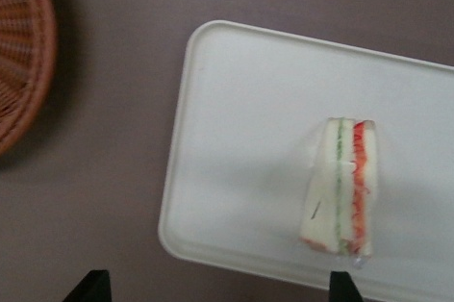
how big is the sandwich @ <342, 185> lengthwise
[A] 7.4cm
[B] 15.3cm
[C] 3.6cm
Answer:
B
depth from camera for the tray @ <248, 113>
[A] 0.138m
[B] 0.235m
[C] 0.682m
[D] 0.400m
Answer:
D
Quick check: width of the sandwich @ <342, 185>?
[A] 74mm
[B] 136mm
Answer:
A
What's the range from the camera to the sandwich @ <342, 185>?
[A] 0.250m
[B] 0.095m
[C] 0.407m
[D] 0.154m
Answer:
C
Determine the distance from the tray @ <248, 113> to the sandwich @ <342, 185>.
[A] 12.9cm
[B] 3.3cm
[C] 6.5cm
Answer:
A
